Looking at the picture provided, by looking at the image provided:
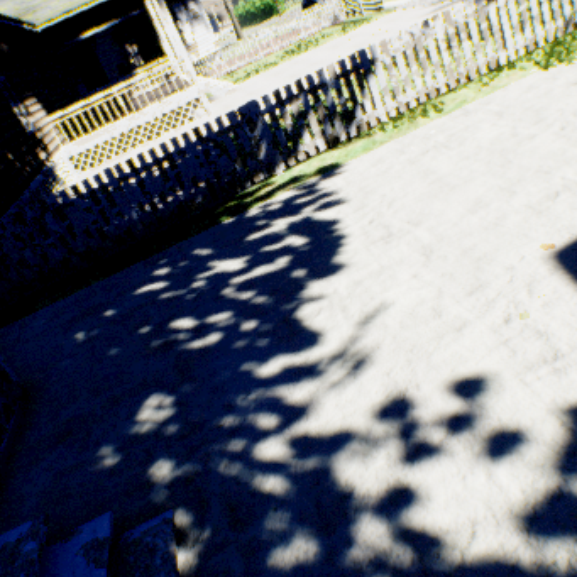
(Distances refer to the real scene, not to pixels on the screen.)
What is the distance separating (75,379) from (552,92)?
714 cm

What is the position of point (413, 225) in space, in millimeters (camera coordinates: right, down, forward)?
(1305, -672, 5701)

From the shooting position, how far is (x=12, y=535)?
313cm

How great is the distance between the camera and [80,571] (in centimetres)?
300

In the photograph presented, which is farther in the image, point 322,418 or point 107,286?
point 107,286

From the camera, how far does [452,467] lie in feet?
10.3

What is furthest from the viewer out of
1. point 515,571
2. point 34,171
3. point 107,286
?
point 34,171

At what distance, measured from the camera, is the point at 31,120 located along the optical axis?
14945 mm

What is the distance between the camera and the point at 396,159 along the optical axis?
7.54m

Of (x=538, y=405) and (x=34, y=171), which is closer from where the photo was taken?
(x=538, y=405)

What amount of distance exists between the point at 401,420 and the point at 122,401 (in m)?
2.67

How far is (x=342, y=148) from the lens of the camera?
354 inches

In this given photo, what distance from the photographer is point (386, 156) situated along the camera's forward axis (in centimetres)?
781

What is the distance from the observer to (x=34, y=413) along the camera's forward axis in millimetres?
5420

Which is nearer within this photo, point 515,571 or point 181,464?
point 515,571

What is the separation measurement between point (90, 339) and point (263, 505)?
3.79 meters

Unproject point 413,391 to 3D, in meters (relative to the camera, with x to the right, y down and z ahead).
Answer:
(0.83, 0.68, 3.72)

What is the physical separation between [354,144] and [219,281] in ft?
12.9

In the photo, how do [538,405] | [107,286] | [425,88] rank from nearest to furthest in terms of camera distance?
1. [538,405]
2. [107,286]
3. [425,88]

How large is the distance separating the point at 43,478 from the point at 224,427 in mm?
1642

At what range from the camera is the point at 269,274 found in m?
6.02

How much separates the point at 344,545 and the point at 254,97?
16.6 m

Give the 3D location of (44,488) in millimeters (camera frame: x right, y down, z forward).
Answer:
(-1949, 1580, 4356)
